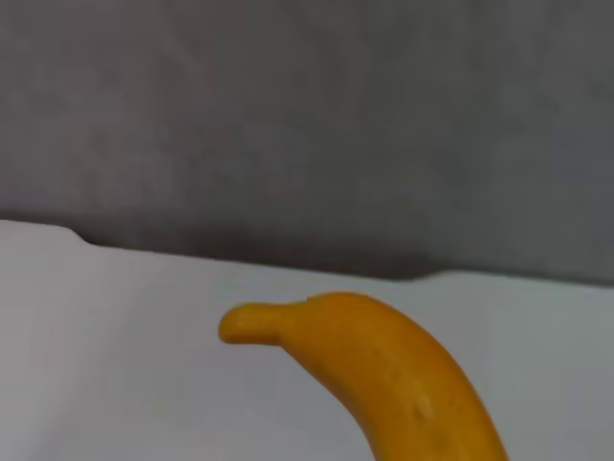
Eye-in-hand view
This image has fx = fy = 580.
Measure the straight-line distance from the point at column 363, row 50 to the point at column 597, row 55. Answer in cm. No need to be exact. Answer: 16cm.
What is the depth value of the point at column 114, row 168 (cm)? No need to be exact. Answer: 56cm.
Range to the point at column 146, row 330 (cm)? No need to be exact. Answer: 47cm.
How far away from the viewer does the point at column 363, row 50 sit (cm)? No need to be exact. Answer: 42cm.
Determine the additional camera distance of the point at column 342, row 109 over the point at column 597, row 55. Answer in cm. No need to be exact. Answer: 7cm.
What's the camera's distance to the point at column 174, row 201 (cm)? No need to be exact. Answer: 57cm.
How long would a straight line from the point at column 535, row 60 to the point at column 146, row 330 be (cm)? No need to be exact. Answer: 35cm.
